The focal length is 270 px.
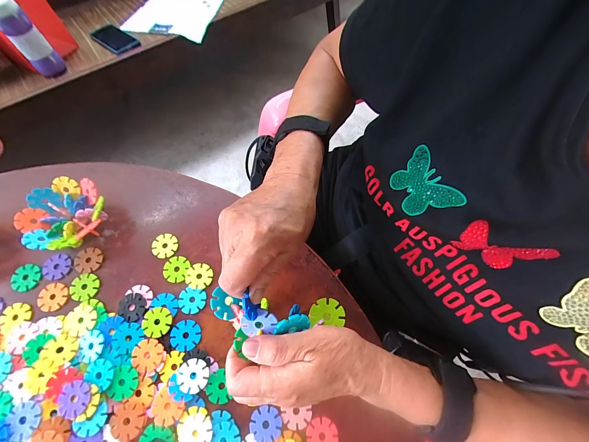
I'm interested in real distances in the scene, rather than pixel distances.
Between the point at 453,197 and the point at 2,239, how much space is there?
0.514m

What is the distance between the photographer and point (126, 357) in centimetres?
28.5

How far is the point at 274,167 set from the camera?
9.84 inches

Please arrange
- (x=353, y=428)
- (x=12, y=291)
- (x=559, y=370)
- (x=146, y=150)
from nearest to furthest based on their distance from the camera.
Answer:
(x=559, y=370) → (x=353, y=428) → (x=12, y=291) → (x=146, y=150)

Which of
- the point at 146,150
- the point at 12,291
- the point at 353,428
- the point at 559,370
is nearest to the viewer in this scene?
the point at 559,370

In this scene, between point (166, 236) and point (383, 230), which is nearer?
point (383, 230)

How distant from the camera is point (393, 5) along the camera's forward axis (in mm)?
226

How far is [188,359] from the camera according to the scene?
0.286 metres

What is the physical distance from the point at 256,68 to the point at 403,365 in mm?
1117

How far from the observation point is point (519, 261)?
0.191m

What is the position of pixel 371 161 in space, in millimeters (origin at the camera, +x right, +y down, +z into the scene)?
(74, -58, 257)

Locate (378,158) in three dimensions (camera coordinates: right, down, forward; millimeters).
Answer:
(79, -59, 250)

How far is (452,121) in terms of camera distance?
0.196 metres

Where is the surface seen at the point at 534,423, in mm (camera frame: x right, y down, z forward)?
(178, 150, 198)

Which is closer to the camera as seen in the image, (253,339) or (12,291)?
(253,339)

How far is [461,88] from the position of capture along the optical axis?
0.187 meters

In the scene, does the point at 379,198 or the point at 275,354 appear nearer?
the point at 275,354

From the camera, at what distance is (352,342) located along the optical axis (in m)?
0.209

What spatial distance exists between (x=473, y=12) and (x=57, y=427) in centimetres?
48.3

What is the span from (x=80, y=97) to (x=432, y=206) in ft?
3.031

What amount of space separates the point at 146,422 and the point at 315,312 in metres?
0.206

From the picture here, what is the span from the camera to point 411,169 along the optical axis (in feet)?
0.747

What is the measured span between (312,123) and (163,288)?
0.254 meters
